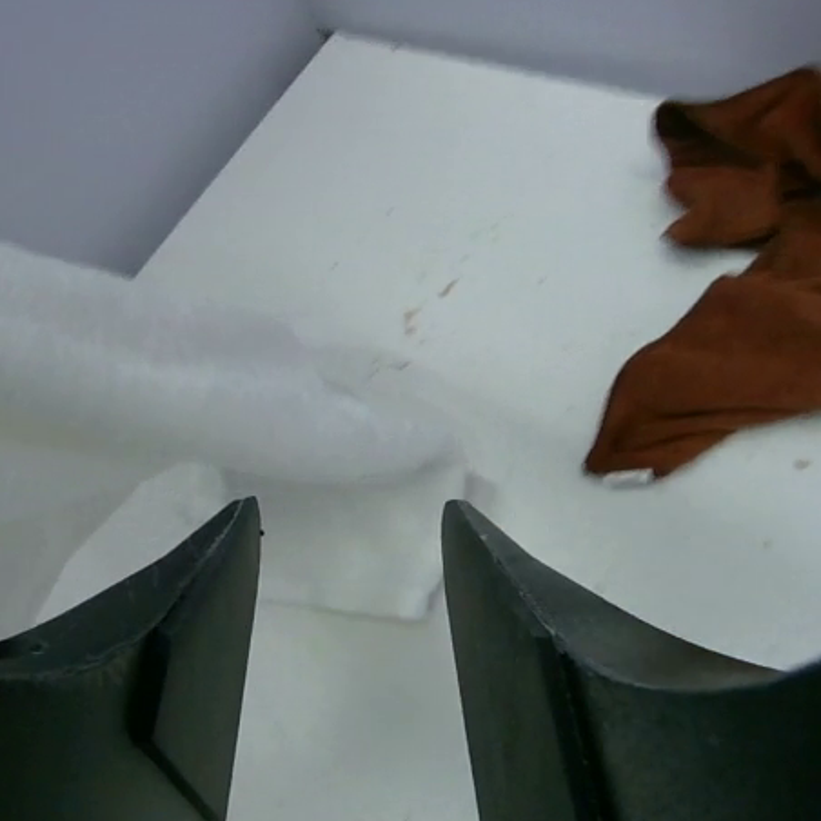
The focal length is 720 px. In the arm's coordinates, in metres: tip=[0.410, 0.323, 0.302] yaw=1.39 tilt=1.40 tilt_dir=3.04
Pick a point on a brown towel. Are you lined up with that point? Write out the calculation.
Brown towel: at (800, 166)
Going straight down, the gripper lands at: (577, 701)
Offset right in the image ≈ 0.174 m
Offset up in the image ≈ 0.278 m
Image right, in the arm's axes = (cos(yaw), sin(yaw)) = (cos(1.39), sin(1.39)) = (0.180, 0.984)
Image up, in the arm's axes = (-sin(yaw), cos(yaw)) = (-0.984, 0.180)
Move = offset right × image right + offset up × image up = 0.174 × (0.180, 0.984) + 0.278 × (-0.984, 0.180) = (-0.242, 0.221) m
Goal = tip + move = (0.410, 0.323) + (-0.242, 0.221) = (0.168, 0.544) m
Length of the move = √((-0.242)² + 0.221²) = 0.328 m
Lined up (within 0.02 m)? 0.328 ≥ 0.02, so no
